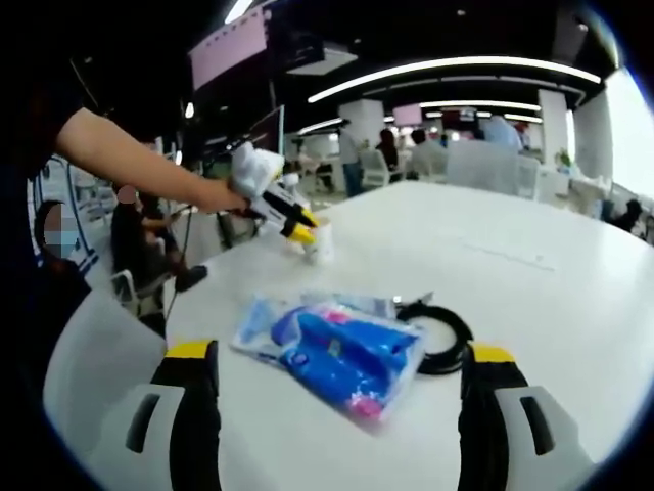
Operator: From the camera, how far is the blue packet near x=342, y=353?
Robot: Looks like 20.3cm.
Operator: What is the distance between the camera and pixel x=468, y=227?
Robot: Somewhere near 48.6cm.
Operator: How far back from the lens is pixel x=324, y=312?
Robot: It's 25.4cm away.
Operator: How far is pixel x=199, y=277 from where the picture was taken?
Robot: It's 44.0cm away.
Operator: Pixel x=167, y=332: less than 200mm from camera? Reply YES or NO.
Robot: NO.
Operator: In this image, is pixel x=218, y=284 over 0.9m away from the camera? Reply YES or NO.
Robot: NO.
